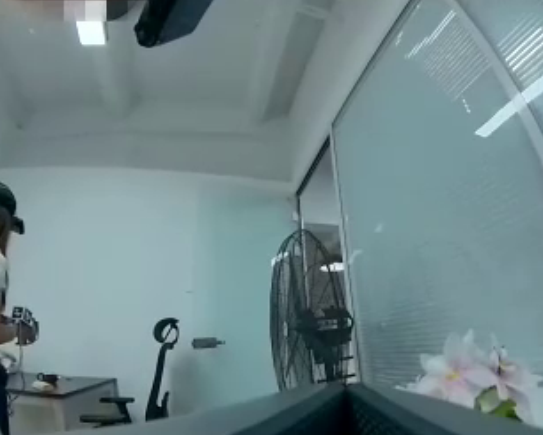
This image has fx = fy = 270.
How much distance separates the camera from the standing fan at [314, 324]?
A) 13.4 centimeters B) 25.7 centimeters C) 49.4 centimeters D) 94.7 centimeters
D
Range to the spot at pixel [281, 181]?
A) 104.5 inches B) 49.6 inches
A
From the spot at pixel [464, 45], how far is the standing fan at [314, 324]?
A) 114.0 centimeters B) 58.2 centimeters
A
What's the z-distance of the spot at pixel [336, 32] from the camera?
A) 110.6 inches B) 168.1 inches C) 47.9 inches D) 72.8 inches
D
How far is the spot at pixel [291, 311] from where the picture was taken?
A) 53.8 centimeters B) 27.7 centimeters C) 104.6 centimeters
C
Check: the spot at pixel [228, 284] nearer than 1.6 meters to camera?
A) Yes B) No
B
